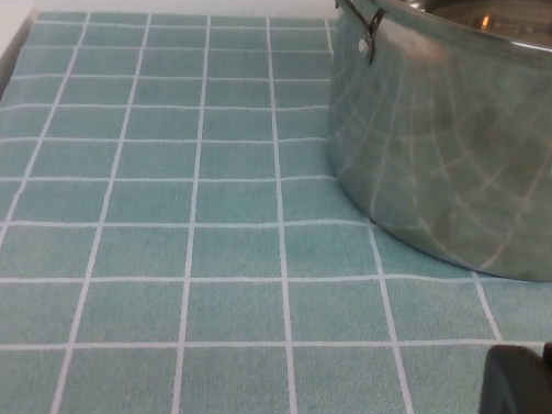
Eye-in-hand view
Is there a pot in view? yes
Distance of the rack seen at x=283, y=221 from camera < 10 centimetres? not in view
